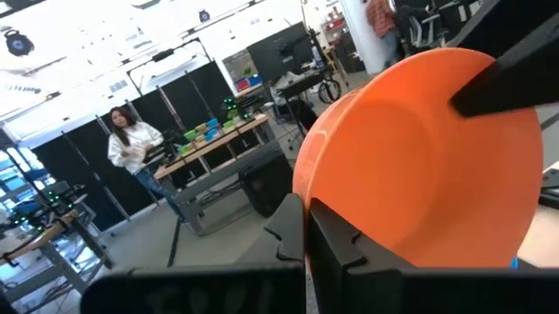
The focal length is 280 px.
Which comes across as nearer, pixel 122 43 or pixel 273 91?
pixel 273 91

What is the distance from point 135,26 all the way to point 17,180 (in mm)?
2534

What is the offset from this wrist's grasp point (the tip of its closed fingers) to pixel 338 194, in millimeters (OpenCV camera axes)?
(17, -2, 28)

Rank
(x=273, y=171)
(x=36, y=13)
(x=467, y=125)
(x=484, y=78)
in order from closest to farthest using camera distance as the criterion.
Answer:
(x=484, y=78) → (x=467, y=125) → (x=273, y=171) → (x=36, y=13)

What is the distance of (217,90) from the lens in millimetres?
4039

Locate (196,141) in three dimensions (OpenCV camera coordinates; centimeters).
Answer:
(-96.6, -19.7, 320.1)

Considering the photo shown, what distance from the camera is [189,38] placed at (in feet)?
13.729

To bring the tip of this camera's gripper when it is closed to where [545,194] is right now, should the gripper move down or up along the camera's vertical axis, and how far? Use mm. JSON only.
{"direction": "down", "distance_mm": 42}

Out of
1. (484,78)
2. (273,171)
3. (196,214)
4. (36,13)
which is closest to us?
(484,78)

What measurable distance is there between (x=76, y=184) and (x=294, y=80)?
12.284 ft

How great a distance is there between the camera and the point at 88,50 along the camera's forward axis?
155.98 inches

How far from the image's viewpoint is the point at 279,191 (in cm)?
291.8

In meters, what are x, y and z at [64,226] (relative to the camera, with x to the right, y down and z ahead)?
(-2.349, 0.725, 3.010)

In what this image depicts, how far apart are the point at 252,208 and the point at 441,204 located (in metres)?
3.153

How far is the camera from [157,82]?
159.49 inches

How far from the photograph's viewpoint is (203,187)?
3.073 m

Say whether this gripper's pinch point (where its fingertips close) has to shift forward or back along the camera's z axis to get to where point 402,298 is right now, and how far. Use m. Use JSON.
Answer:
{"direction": "back", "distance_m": 0.071}

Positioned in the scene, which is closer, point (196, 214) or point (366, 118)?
point (366, 118)

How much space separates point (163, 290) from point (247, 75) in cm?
422.8

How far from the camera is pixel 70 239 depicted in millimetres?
3417

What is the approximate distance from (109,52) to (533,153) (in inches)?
193.90

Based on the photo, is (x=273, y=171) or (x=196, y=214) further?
(x=196, y=214)

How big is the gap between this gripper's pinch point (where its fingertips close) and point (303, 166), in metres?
0.016

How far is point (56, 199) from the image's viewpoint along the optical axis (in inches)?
134.55

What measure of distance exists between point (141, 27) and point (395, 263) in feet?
16.032

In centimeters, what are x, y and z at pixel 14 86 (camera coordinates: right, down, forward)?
(-368.3, -99.6, 384.9)

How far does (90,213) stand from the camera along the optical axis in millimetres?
4456
